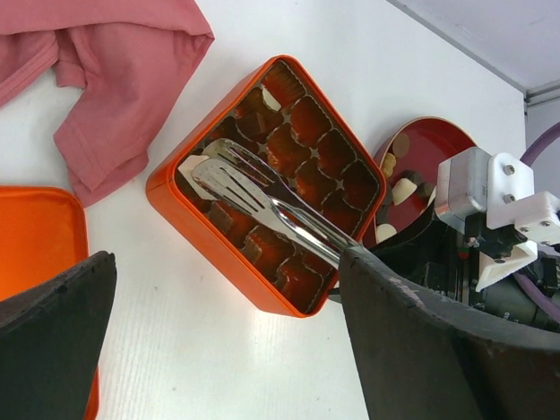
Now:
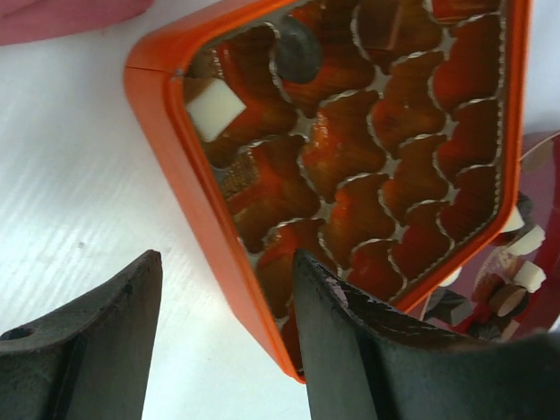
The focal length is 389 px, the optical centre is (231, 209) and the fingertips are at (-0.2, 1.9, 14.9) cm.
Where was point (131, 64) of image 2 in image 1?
[148, 189]
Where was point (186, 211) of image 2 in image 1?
[202, 250]
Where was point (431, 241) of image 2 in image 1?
[348, 215]
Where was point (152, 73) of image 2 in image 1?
[162, 186]
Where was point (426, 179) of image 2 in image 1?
[322, 182]
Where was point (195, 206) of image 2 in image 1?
[204, 240]
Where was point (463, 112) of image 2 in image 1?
[322, 142]
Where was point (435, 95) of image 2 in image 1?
[299, 141]
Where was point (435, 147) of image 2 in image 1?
[316, 164]
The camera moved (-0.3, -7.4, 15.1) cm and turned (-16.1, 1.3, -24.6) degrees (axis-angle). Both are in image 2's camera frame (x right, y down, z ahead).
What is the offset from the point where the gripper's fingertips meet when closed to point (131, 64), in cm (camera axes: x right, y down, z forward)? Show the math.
Same point in image 1: (148, 189)
Lens distortion: too large to triangulate
Depth ≈ 15.4 cm
Right of the camera = (x − centre x) × depth / focal length = (131 − 231) × 15.4 / 389 = -4.0 cm
Down from the camera = (y − centre y) × depth / focal length = (64 − 209) × 15.4 / 389 = -5.7 cm
From the fingertips = (right, down, depth) − fingertips = (-4.0, -5.7, 15.4) − (-0.2, 1.9, 14.9) = (-3.8, -7.6, 0.5) cm
Would closing now pinch that exact spot? no
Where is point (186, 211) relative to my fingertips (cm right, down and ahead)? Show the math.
Same point in image 1: (202, 250)
Lens distortion: small
Without the rotation = (202, 250) rotated by (16.1, -1.3, 24.6) degrees = (202, 125)
Disparity in y = 125 − 211 = -86 px
Pixels from centre = 125 − 209 = -84 px
Depth = (focal length × move down − pixels from centre × move ahead) / disparity = (389 × (-7.4) − (-84) × 15.1) / (-86) = (-2878.6 − (-1268.4)) / (-86) = -1610.2 / (-86) = 18.7 cm
Right of the camera = (x − centre x) × depth / focal length = (186 − 231) × 18.7 / 389 = -2.2 cm
Down from the camera = (y − centre y) × depth / focal length = (211 − 209) × 18.7 / 389 = 0.1 cm
From the fingertips = (right, down, depth) − fingertips = (-2.2, 0.1, 18.7) − (-0.2, 1.9, 14.9) = (-2.0, -1.8, 3.8) cm
Would closing now pinch that exact spot? no
